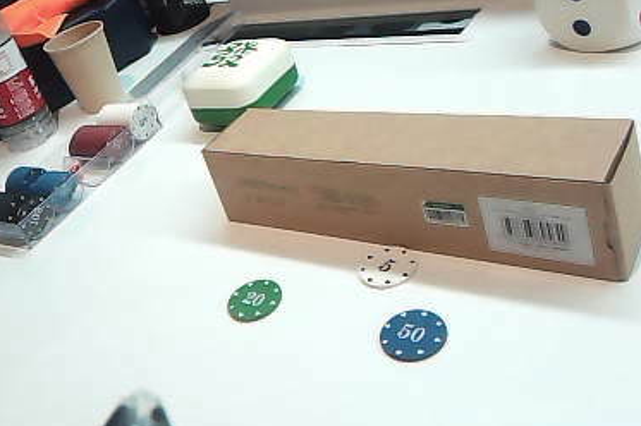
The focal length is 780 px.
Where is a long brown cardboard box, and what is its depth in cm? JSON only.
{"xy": [425, 184], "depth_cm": 48.2}
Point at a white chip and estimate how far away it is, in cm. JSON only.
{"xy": [390, 265], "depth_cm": 50.8}
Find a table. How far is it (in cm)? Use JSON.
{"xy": [616, 418], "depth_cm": 36.4}
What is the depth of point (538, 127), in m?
0.472
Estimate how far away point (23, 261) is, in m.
0.682
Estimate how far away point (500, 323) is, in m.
0.437
